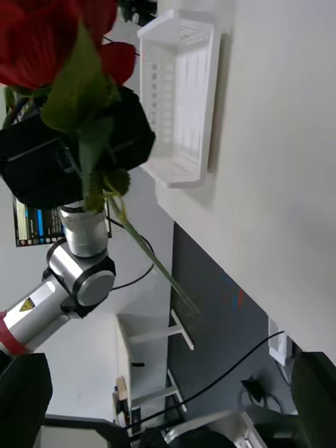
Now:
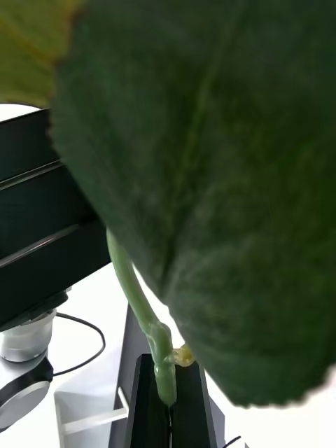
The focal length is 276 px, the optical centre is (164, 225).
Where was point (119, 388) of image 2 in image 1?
[172, 310]
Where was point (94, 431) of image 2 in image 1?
[154, 343]
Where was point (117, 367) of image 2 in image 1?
[168, 292]
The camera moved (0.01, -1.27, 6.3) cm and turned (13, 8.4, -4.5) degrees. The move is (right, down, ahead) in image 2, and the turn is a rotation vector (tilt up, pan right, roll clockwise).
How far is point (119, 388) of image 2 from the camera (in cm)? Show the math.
Match in image 1: (172, 310)
Lens distortion: small
Without the rotation = (172, 310) rotated by (-13, -8.4, 4.5) degrees = (120, 385)
Shift in y = 385 − 388 = -3 px, too small to triangulate
Estimated depth ≈ 302.8 cm
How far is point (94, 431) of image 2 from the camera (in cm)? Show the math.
Match in image 1: (154, 343)
Lens distortion: too large to triangulate
Estimated depth ≈ 303.4 cm
